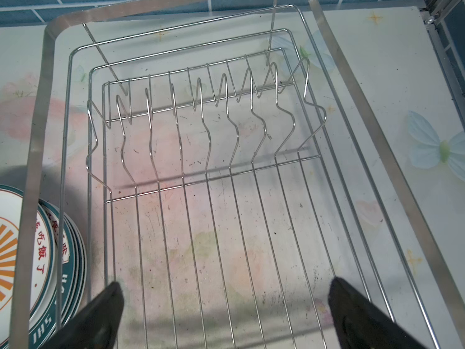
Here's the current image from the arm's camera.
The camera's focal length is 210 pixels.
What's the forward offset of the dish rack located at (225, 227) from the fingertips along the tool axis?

That'd be 6.0 inches.

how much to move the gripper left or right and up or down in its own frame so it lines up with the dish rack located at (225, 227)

It's 0.2 inches to the right and 3.8 inches down.

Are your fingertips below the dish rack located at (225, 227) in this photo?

Yes.

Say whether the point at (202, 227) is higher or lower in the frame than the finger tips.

The point at (202, 227) is higher in the frame.

